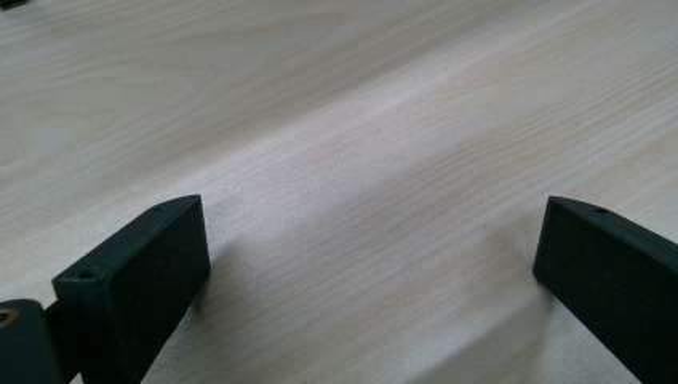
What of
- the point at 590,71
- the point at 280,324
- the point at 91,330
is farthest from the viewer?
the point at 590,71

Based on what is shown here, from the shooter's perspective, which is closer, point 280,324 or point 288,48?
point 280,324

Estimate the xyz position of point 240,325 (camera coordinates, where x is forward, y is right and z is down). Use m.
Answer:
(0.126, -0.036, 0.049)

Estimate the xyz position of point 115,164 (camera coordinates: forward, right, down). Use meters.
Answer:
(0.157, -0.102, -0.013)

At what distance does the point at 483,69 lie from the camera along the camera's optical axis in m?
0.181

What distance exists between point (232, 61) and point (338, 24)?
0.207 ft

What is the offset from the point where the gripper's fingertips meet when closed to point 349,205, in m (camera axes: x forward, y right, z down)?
(0.034, -0.005, -0.002)

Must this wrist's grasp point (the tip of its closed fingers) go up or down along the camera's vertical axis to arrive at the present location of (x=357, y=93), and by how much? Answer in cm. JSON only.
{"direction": "up", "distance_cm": 5.7}

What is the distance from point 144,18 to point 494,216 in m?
0.219

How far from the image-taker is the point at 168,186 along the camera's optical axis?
5.98 inches

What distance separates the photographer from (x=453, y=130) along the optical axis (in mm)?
164

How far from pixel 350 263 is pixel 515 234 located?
6.9cm

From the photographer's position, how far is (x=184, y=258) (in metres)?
0.091

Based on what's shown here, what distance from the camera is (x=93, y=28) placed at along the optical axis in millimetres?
198

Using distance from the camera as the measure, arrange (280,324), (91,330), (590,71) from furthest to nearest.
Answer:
(590,71)
(280,324)
(91,330)

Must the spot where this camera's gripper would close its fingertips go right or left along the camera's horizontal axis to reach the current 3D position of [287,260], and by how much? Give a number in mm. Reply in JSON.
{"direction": "left", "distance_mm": 30}

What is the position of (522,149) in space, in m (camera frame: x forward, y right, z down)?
(0.160, 0.084, -0.020)

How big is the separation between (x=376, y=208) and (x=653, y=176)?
0.409 ft

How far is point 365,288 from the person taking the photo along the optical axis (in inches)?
5.20

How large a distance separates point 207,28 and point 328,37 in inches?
2.76

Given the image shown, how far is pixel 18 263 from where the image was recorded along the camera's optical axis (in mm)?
137

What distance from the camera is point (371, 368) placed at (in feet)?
0.393

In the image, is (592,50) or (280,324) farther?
(592,50)

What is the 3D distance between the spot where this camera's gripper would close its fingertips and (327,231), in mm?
33

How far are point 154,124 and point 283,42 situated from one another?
8.1 cm

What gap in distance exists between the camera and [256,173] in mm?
155
